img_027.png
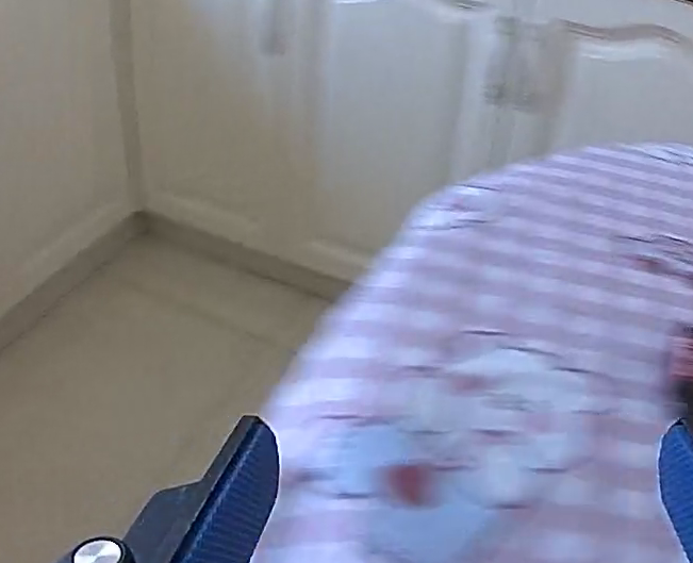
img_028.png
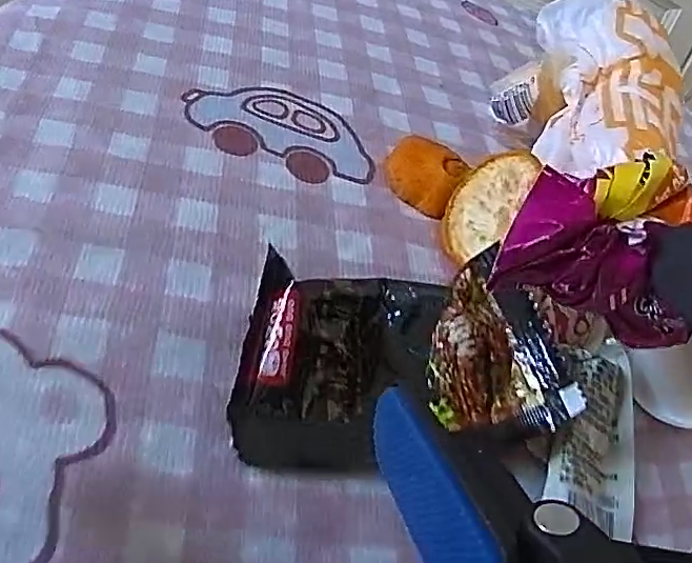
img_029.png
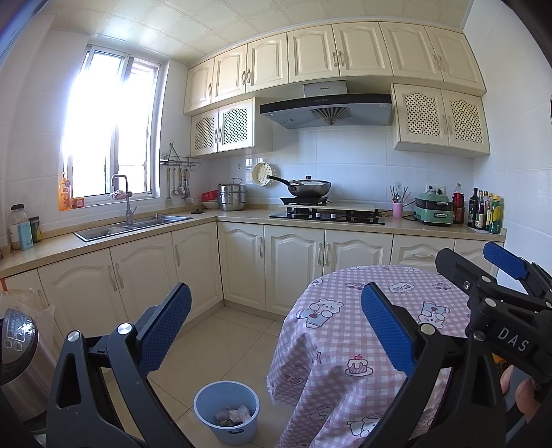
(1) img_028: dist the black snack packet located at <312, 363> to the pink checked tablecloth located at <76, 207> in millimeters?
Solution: 79
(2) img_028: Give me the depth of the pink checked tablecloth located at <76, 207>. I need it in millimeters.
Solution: 168
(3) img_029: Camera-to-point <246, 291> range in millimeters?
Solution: 1565
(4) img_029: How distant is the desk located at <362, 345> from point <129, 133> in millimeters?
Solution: 2089
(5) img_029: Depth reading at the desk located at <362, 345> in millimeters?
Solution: 339
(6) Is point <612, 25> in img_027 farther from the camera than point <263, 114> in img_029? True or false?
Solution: False
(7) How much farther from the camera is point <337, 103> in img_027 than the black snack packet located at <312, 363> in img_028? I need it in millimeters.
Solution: 938
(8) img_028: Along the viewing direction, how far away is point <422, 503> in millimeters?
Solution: 102
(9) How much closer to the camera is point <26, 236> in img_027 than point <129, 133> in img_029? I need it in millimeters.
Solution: 235
